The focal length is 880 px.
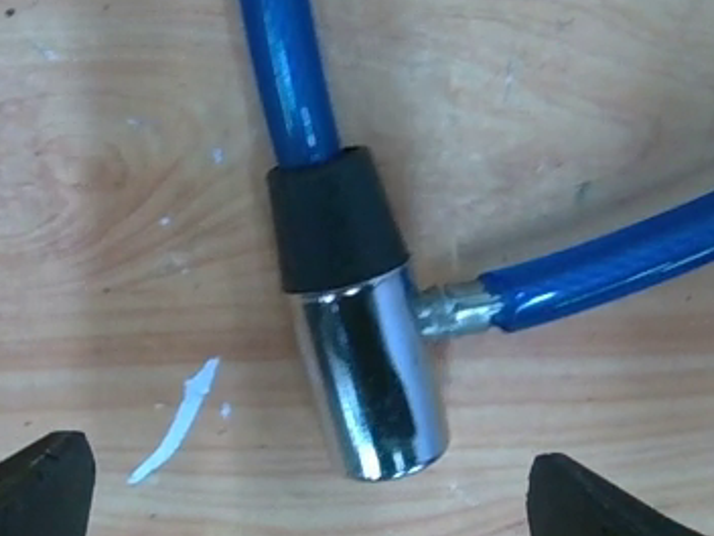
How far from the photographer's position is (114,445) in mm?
181

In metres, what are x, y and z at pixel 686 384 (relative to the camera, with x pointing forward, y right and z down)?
(0.195, 0.072, 0.026)

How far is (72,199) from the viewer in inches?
6.58

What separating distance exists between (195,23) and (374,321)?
63 millimetres

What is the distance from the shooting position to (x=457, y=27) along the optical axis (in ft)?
0.554

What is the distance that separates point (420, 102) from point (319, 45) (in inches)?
0.86

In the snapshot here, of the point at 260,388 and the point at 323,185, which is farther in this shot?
the point at 260,388

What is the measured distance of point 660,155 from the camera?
0.181m

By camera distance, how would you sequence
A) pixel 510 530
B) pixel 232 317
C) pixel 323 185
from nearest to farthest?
1. pixel 323 185
2. pixel 232 317
3. pixel 510 530

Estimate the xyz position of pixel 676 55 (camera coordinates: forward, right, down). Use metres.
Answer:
(0.176, 0.061, -0.040)

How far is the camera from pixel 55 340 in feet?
0.569

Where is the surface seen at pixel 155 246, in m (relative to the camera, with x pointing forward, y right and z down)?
(0.172, -0.040, -0.004)

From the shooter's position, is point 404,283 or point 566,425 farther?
point 566,425

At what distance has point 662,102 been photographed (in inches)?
7.00

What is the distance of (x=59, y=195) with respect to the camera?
16.7cm

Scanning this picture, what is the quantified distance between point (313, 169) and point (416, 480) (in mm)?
77

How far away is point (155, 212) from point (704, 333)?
0.390 ft

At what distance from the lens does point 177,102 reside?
16.5 centimetres

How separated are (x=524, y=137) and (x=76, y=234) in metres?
0.089

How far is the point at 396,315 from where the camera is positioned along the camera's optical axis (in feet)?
0.520

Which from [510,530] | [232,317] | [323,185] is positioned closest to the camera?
[323,185]

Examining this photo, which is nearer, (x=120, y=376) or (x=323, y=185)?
(x=323, y=185)
